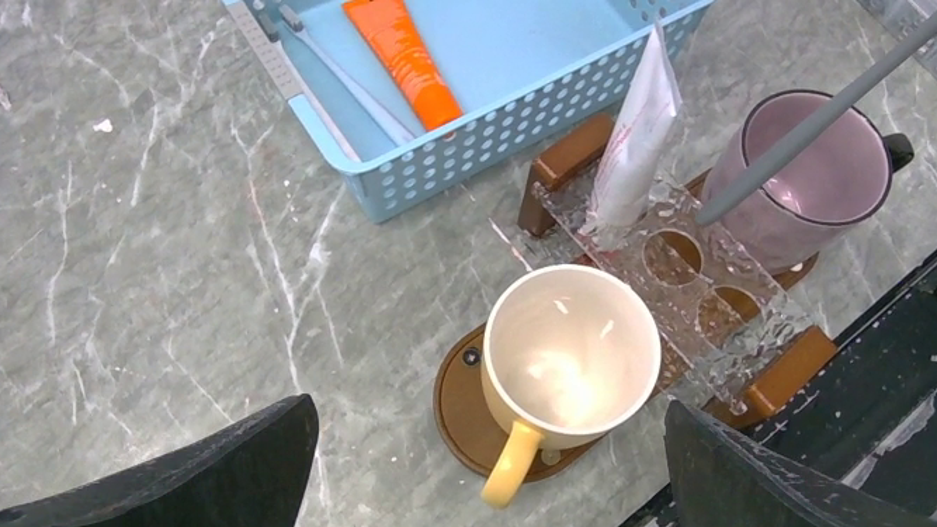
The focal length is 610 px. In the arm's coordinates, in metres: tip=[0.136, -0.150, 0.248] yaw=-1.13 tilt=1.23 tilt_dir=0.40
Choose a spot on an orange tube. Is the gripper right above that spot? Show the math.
Orange tube: pixel (394, 42)
Spot straight below the gripper: (454, 498)
Error right in the image ~ -0.061 m
Error up in the image ~ 0.321 m
Image right, in the arm's axes = (cos(yaw), sin(yaw)) = (cos(-1.13), sin(-1.13)) = (0.427, -0.904)
Image up, in the arm's axes = (-sin(yaw), cos(yaw)) = (0.904, 0.427)
Move = error right * image right + error up * image up = -0.061 * (0.427, -0.904) + 0.321 * (0.904, 0.427) = (0.264, 0.192) m
Target = tip + move = (0.136, -0.150) + (0.264, 0.192) = (0.400, 0.042) m
Distance to move = sqrt(0.264**2 + 0.192**2) = 0.326 m
Lined up (within 0.02 m)? 0.326 >= 0.02, so no
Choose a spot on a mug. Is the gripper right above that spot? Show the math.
Mug: pixel (571, 337)
Spot straight below the gripper: (454, 498)
Error right in the image ~ 0.059 m
Error up in the image ~ 0.084 m
Image right, in the arm's axes = (cos(yaw), sin(yaw)) = (cos(-1.13), sin(-1.13)) = (0.427, -0.904)
Image up, in the arm's axes = (-sin(yaw), cos(yaw)) = (0.904, 0.427)
Move = error right * image right + error up * image up = 0.059 * (0.427, -0.904) + 0.084 * (0.904, 0.427) = (0.101, -0.017) m
Target = tip + move = (0.136, -0.150) + (0.101, -0.017) = (0.237, -0.167) m
Distance to move = sqrt(0.101**2 + (-0.017)**2) = 0.102 m
Lined up (within 0.02 m)? 0.102 >= 0.02, so no
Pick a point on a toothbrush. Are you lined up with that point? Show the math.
Toothbrush: pixel (389, 122)
Spot straight below the gripper: (454, 498)
Error right in the image ~ -0.061 m
Error up in the image ~ 0.263 m
Image right, in the arm's axes = (cos(yaw), sin(yaw)) = (cos(-1.13), sin(-1.13)) = (0.427, -0.904)
Image up, in the arm's axes = (-sin(yaw), cos(yaw)) = (0.904, 0.427)
Move = error right * image right + error up * image up = -0.061 * (0.427, -0.904) + 0.263 * (0.904, 0.427) = (0.212, 0.167) m
Target = tip + move = (0.136, -0.150) + (0.212, 0.167) = (0.348, 0.017) m
Distance to move = sqrt(0.212**2 + 0.167**2) = 0.270 m
Lined up (within 0.02 m)? 0.270 >= 0.02, so no
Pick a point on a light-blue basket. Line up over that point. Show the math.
Light-blue basket: pixel (538, 56)
Spot straight below the gripper: (454, 498)
Error right in the image ~ 0.050 m
Error up in the image ~ 0.339 m
Image right, in the arm's axes = (cos(yaw), sin(yaw)) = (cos(-1.13), sin(-1.13)) = (0.427, -0.904)
Image up, in the arm's axes = (-sin(yaw), cos(yaw)) = (0.904, 0.427)
Move = error right * image right + error up * image up = 0.050 * (0.427, -0.904) + 0.339 * (0.904, 0.427) = (0.328, 0.100) m
Target = tip + move = (0.136, -0.150) + (0.328, 0.100) = (0.464, -0.050) m
Distance to move = sqrt(0.328**2 + 0.100**2) = 0.343 m
Lined up before moving (within 0.02 m)? 0.343 >= 0.02, so no
